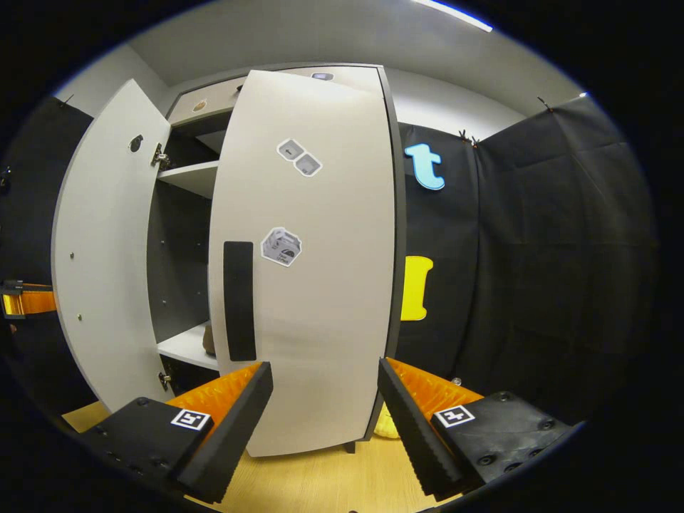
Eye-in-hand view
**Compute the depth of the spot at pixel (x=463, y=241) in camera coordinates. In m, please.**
around 1.019 m

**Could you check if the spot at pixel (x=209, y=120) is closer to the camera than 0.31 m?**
no

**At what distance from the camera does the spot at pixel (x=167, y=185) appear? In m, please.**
around 0.415 m

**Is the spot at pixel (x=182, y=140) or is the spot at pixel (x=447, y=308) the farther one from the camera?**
the spot at pixel (x=447, y=308)

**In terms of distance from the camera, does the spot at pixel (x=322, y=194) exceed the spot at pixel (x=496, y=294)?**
no

